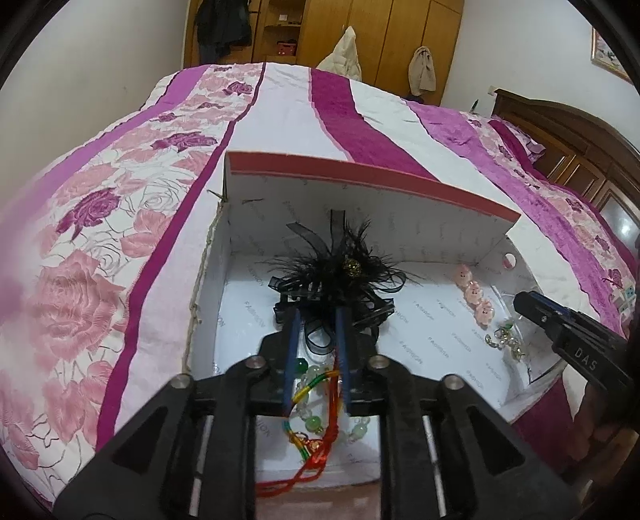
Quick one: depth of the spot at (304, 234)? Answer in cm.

16.8cm

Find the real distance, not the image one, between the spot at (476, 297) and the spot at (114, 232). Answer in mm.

341mm

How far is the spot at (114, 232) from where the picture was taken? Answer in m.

0.169m

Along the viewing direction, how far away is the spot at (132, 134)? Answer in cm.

37.7cm

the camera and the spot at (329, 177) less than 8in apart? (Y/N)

Y

